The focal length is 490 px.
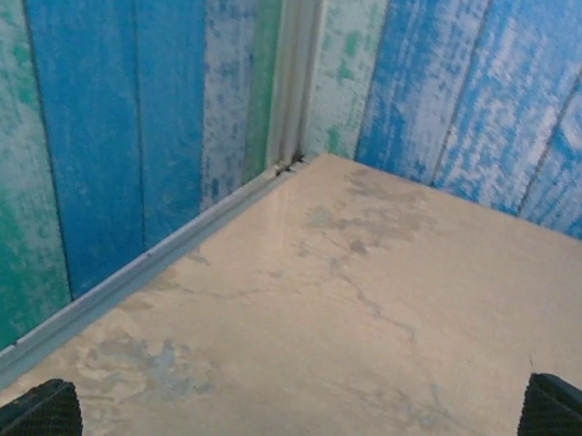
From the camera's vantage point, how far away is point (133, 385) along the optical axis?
0.280 m

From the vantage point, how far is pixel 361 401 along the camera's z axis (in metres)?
0.287

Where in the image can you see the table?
(394, 334)

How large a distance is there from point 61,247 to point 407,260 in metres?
0.274

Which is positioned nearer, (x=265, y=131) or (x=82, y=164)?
(x=82, y=164)

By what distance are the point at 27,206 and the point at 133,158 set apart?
9.5 centimetres

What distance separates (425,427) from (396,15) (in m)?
0.390

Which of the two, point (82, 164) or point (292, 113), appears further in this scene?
point (292, 113)

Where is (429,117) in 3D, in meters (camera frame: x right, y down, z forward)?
(0.147, -0.106, 0.514)

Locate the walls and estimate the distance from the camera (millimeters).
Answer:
[83, 98], 330 millimeters

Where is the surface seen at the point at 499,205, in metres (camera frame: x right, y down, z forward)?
(0.222, -0.013, 0.515)

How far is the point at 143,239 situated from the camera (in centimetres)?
44.2

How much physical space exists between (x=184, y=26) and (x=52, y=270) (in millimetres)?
214

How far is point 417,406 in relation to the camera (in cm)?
28.8

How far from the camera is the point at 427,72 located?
497 mm

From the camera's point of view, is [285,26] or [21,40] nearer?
[21,40]

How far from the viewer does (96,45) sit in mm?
324

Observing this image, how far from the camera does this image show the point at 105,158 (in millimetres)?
366

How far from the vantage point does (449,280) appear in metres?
0.394
